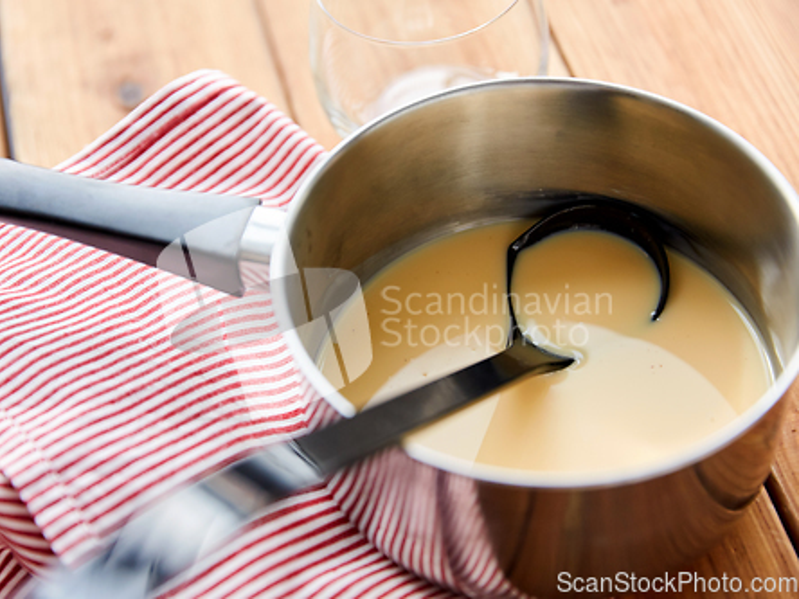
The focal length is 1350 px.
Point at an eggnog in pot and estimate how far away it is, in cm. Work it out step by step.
Pixel: (569, 317)
Opposite edges: (335, 324), (771, 375)
Span in pixels = √((771 − 335)² + (375 − 324)²) = 439 px
Real span ≈ 16.1 cm
Depth = focal length × real span / span in pixels = 1350 × 16.1 / 439 = 49.5 cm
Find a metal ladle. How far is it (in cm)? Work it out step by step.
Pixel: (337, 443)
Opposite edges: (35, 594), (655, 232)
Span in pixels = √((655 − 35)² + (594 − 232)²) = 718 px
Real span ≈ 22.1 cm
Depth = focal length × real span / span in pixels = 1350 × 22.1 / 718 = 41.6 cm
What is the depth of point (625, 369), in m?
0.482
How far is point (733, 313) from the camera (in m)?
0.506
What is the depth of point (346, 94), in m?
0.582
